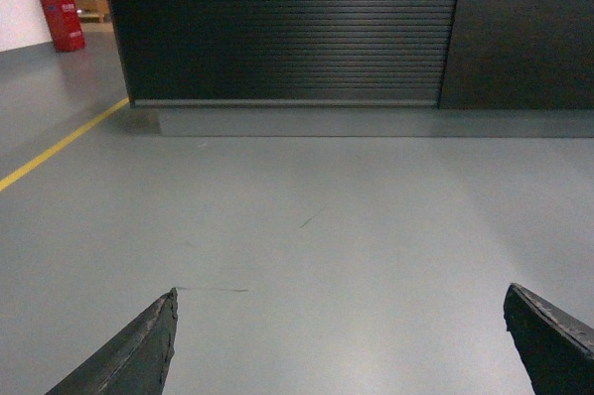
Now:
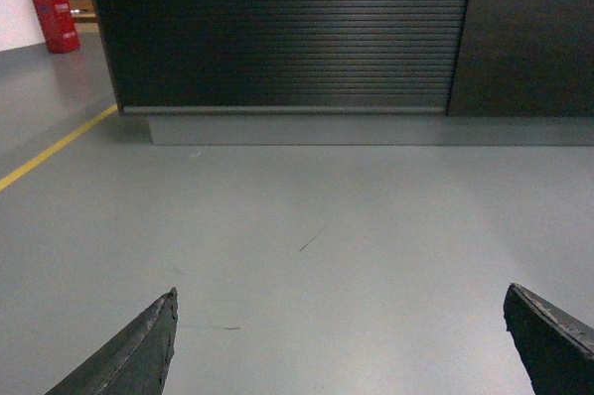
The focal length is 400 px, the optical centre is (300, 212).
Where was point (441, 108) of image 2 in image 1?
[433, 102]
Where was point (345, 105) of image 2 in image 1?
[342, 99]
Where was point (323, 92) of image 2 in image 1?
[322, 86]
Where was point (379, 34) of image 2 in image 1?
[375, 31]
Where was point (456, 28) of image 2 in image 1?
[446, 26]
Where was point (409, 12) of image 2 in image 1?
[403, 11]
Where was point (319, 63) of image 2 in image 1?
[318, 58]
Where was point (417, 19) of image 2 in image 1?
[410, 18]
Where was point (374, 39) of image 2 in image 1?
[370, 36]
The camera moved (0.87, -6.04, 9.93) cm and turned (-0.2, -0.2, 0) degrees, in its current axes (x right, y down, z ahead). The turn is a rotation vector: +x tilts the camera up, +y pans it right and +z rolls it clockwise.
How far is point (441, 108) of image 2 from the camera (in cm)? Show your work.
In image 1: (433, 102)
Lens distortion: small
With the camera's turn undone = (433, 102) rotated by (0.2, 0.2, 0) degrees = (435, 100)
Disparity in y = 100 - 108 = -8 px, too small to triangulate
Depth ≈ 160.3 cm
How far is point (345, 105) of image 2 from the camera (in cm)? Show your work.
In image 1: (342, 99)
Lens distortion: small
With the camera's turn undone = (342, 99) rotated by (0.2, 0.2, 0) degrees = (343, 97)
Disparity in y = 97 - 105 = -8 px, too small to triangulate
Depth ≈ 161.2 cm
